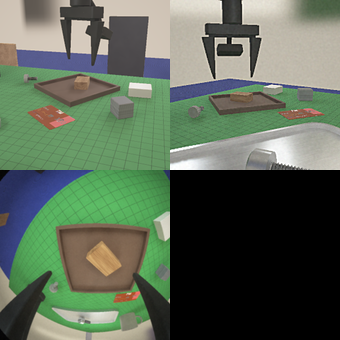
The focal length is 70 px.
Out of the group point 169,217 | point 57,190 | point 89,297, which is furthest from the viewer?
point 57,190

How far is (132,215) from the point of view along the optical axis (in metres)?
0.09

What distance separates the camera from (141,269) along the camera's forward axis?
0.13 m

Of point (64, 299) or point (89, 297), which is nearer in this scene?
point (89, 297)

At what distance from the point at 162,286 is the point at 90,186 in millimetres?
364

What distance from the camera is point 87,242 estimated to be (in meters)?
0.12

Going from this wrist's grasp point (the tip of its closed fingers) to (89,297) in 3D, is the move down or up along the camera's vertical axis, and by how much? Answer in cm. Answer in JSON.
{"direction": "down", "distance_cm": 10.5}

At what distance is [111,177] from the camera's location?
0.07 m

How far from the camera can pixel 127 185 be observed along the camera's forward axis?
0.07 metres

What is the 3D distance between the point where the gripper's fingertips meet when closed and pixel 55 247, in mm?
97

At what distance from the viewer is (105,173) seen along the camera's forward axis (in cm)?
6.6

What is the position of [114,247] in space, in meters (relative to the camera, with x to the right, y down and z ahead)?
(0.049, -0.012, 0.119)

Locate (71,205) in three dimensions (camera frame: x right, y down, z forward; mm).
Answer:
(-24, -79, 101)

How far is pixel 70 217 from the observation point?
110 mm

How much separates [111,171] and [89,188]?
0.05m

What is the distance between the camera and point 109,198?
0.09 meters

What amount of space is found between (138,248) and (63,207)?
150 millimetres

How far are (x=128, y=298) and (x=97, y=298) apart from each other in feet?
0.33

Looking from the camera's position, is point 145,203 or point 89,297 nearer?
point 145,203

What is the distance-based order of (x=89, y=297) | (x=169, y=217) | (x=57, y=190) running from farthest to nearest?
1. (x=57, y=190)
2. (x=89, y=297)
3. (x=169, y=217)

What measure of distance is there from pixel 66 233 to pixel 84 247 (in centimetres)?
3.9

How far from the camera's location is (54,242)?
0.13 m

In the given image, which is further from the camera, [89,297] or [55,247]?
[89,297]

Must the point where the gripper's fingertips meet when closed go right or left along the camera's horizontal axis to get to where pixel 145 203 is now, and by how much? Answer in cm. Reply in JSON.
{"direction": "right", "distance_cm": 9.3}

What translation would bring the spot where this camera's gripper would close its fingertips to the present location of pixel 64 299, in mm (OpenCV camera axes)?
(-83, 129, 147)

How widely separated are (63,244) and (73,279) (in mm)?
82

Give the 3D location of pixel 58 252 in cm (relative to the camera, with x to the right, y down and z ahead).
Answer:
(-5.2, -0.4, 14.3)
